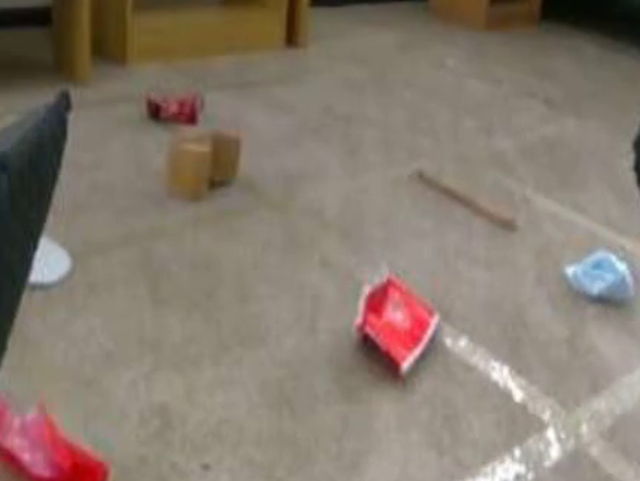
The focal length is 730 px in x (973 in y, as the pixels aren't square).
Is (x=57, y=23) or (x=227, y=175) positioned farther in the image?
(x=57, y=23)

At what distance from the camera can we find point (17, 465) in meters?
0.772

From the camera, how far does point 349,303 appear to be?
1149 millimetres

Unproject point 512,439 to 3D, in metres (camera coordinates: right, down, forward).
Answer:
(0.238, 0.182, 0.931)

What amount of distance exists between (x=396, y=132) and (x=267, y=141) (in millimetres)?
348

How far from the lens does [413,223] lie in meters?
1.402

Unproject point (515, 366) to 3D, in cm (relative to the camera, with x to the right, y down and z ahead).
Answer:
(27.6, 13.0, 105.3)

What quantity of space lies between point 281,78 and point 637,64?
1.416 meters

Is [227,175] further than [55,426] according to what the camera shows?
Yes

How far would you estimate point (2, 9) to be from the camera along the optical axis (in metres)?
2.238

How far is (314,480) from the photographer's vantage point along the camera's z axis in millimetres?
839

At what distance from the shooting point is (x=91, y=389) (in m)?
0.917

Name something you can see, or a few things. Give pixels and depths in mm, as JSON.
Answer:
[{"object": "wrapper", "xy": [45, 457], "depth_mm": 758}]

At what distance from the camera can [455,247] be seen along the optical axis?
4.388 feet

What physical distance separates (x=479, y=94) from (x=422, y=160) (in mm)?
585

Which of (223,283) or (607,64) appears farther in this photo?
(607,64)

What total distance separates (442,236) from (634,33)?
2207mm

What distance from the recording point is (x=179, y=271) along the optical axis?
1.170 m
